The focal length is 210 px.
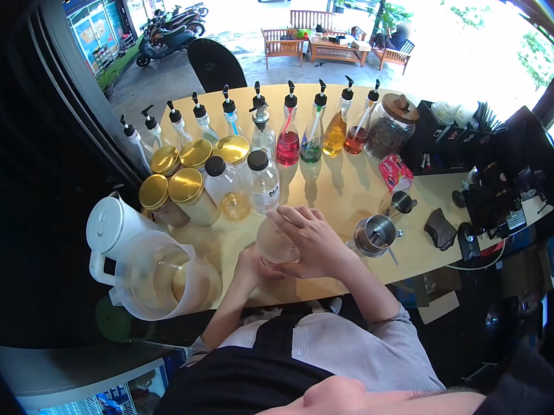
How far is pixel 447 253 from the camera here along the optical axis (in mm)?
539

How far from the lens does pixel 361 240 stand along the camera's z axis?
43.9 cm

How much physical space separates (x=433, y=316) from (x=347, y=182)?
1248 mm

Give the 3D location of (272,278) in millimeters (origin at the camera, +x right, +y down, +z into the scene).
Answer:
(-12, 161, 462)

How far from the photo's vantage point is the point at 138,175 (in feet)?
1.878

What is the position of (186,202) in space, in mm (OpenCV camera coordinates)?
(-204, -12, 447)

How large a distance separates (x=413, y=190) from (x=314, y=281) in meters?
0.450

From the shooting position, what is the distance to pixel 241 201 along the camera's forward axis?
0.601 metres

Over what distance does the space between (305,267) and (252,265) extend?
0.172 m

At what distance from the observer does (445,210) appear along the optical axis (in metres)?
0.579

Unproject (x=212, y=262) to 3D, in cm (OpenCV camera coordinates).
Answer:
(-17.6, 14.7, 54.7)

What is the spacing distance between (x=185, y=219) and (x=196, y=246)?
9.3 centimetres

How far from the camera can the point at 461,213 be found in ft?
1.895

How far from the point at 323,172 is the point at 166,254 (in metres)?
0.503

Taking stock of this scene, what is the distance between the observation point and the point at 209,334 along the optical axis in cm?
39.5

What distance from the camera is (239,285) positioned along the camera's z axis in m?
0.444

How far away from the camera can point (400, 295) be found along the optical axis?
1259 millimetres

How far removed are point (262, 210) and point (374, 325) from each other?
375mm
